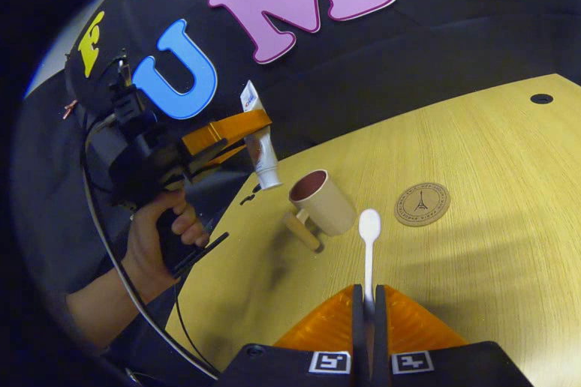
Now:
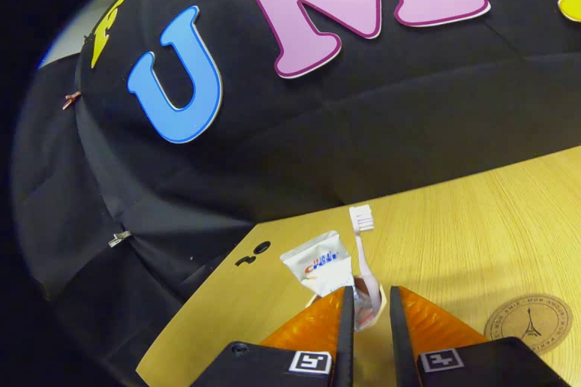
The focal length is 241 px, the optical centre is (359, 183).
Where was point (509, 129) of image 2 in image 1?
[424, 79]
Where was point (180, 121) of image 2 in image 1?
[185, 102]
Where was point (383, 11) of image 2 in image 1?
[320, 12]
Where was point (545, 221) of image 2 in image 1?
[445, 139]
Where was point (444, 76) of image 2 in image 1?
[368, 50]
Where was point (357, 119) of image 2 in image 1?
[314, 84]
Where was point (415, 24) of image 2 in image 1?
[343, 19]
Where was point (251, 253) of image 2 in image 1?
[251, 193]
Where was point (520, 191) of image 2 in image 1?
[434, 122]
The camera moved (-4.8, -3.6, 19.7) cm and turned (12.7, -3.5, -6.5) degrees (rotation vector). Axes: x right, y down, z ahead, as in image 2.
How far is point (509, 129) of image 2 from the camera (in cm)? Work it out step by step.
In image 1: (424, 79)
Lens distortion: too large to triangulate
Estimated depth ≈ 34.9 cm
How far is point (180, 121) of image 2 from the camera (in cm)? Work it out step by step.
In image 1: (185, 102)
Lens distortion: too large to triangulate
Estimated depth ≈ 39.6 cm
